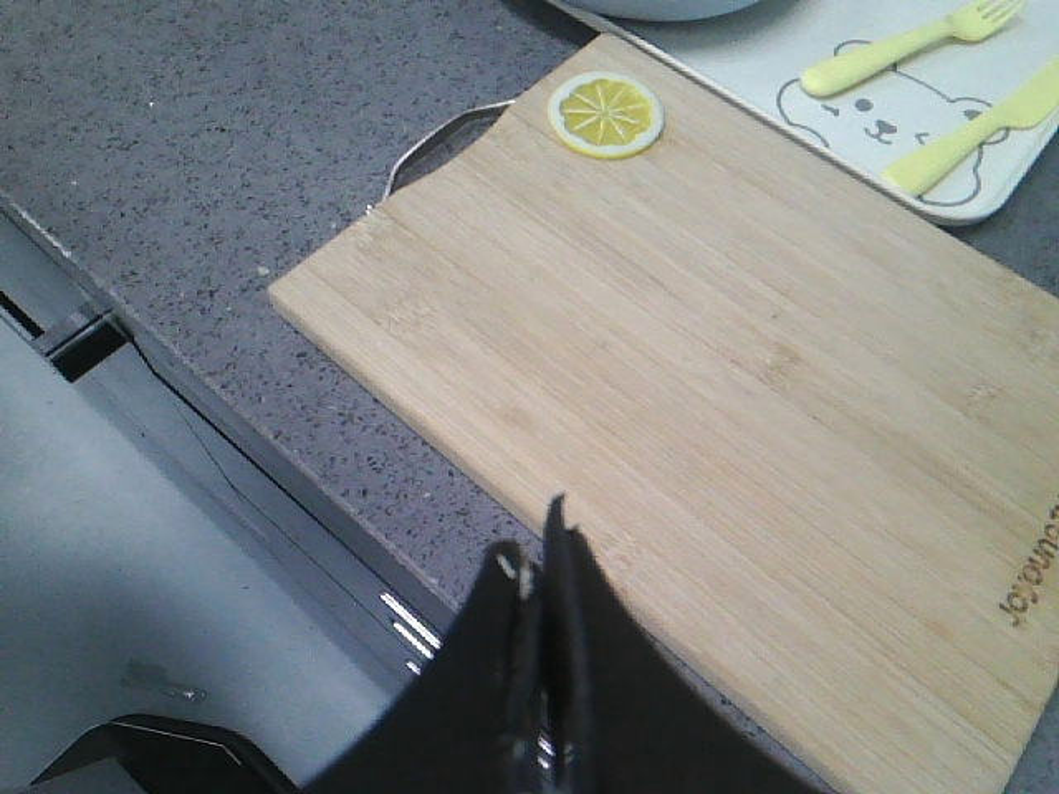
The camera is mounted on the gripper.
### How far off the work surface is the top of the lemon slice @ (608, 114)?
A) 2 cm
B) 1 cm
A

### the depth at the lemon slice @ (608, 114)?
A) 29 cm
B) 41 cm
B

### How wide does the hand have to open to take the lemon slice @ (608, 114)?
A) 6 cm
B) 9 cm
A

